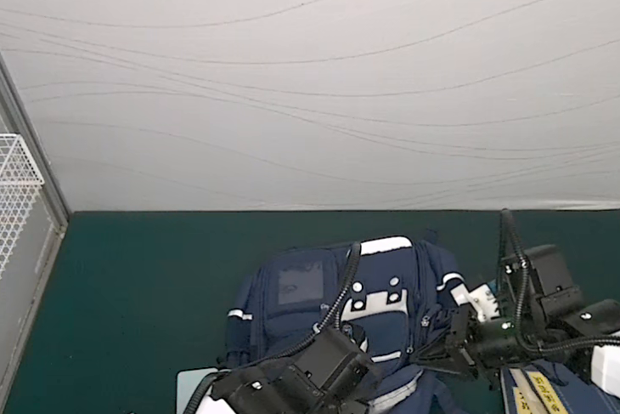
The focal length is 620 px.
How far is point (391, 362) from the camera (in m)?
0.830
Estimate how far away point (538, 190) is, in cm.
123.9
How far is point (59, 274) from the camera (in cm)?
116.4
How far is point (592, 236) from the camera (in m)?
1.215
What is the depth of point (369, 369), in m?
0.634
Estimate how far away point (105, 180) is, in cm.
119.9
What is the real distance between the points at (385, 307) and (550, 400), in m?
0.281
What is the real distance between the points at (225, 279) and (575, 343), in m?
0.658
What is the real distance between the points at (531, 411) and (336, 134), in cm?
57.7
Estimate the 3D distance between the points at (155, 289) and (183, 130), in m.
0.289
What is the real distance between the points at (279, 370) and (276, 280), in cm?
46.4
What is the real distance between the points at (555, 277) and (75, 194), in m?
0.940
